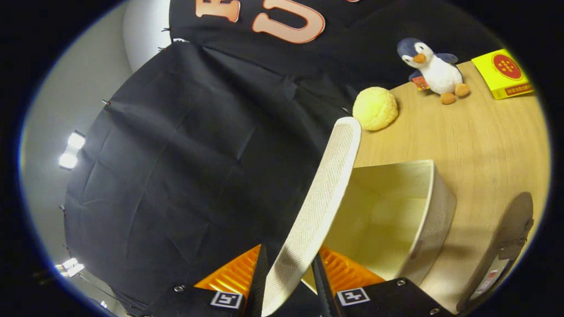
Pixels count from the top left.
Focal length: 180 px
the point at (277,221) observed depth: 34.5 inches
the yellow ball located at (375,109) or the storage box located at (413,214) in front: The storage box
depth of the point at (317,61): 31.9 inches
